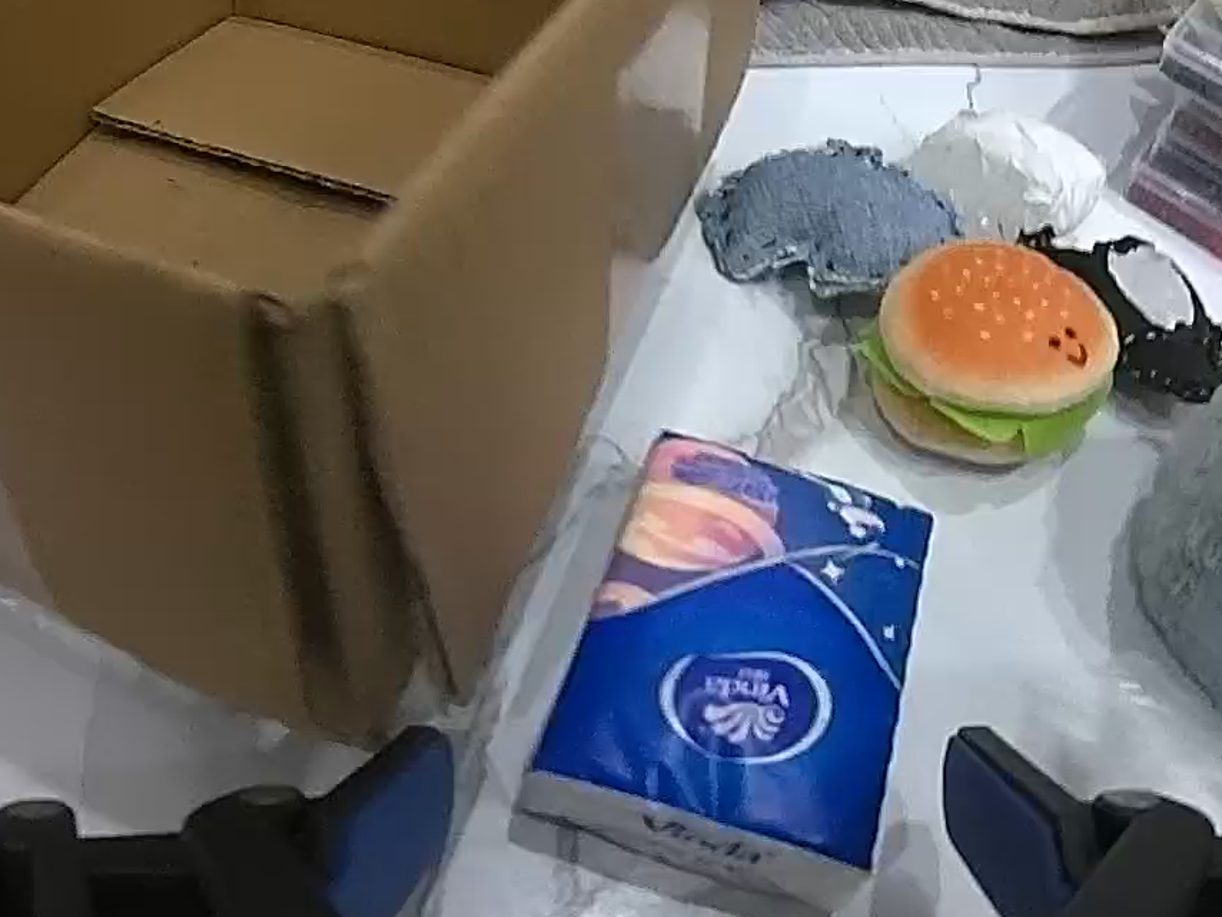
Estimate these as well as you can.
Of left or right, which half of the picture contains the part of the cardboard box at 172,192?
[A] right [B] left
[B] left
Which way should the gripper drift, right or left, to steer clear of the cardboard box at 172,192?
[A] right [B] left
[A] right
